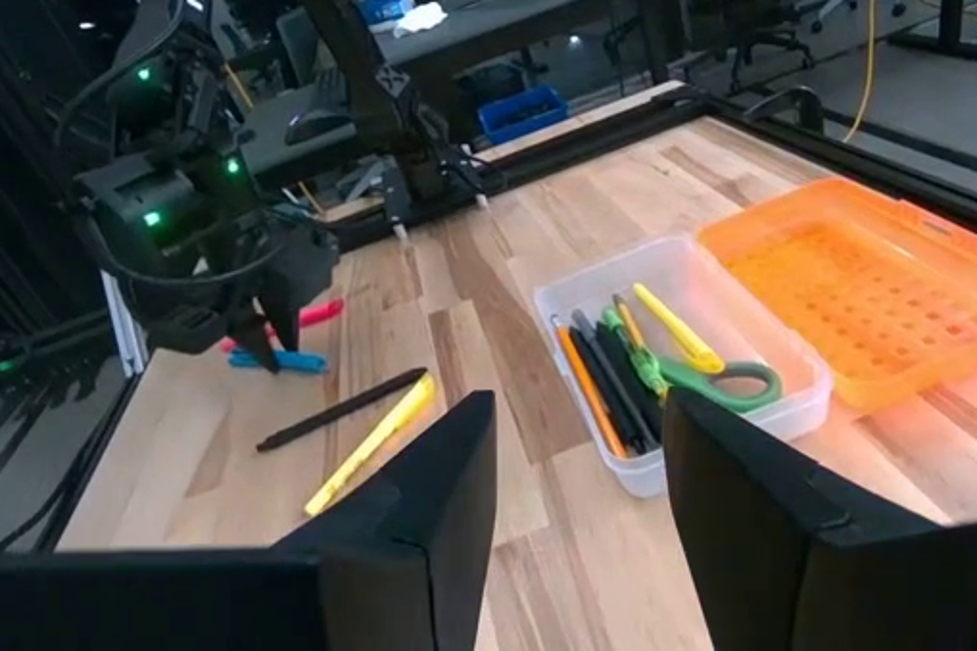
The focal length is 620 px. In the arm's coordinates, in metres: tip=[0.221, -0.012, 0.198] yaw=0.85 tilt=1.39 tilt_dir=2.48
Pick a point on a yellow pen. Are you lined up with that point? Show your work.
Yellow pen: at (419, 398)
Spot straight below the gripper: below the image
Offset right in the image ≈ -0.158 m
Offset up in the image ≈ 0.284 m
Image right, in the arm's axes = (cos(yaw), sin(yaw)) = (cos(0.85), sin(0.85)) = (0.660, 0.751)
Image up, in the arm's axes = (-sin(yaw), cos(yaw)) = (-0.751, 0.660)
Move = offset right × image right + offset up × image up = -0.158 × (0.660, 0.751) + 0.284 × (-0.751, 0.660) = (-0.318, 0.069) m
Target = tip + move = (0.221, -0.012) + (-0.318, 0.069) = (-0.097, 0.057) m
Distance to move = √((-0.318)² + 0.069²) = 0.325 m
Lined up (within 0.02 m)? 0.325 ≥ 0.02, so no
